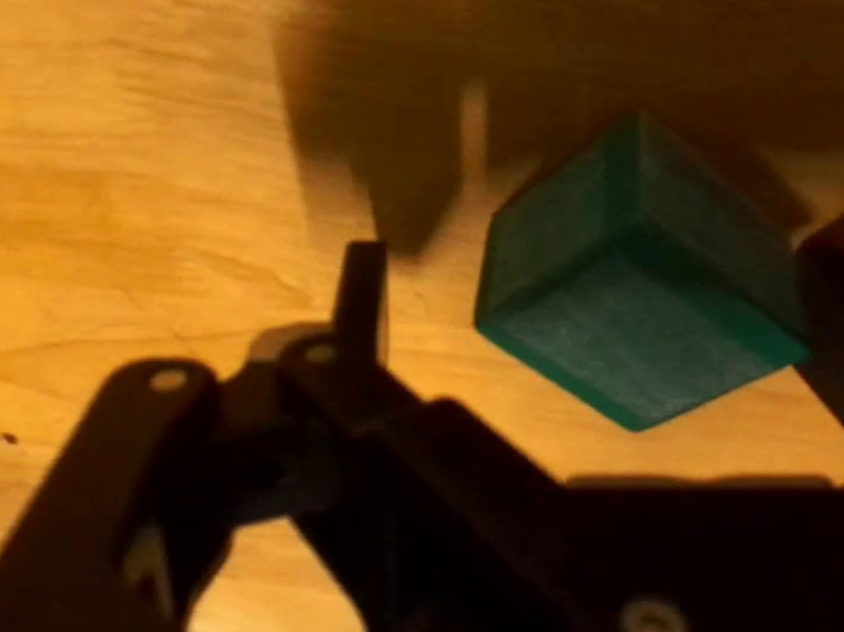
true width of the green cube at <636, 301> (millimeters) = 47
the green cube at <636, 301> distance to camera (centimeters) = 13.1
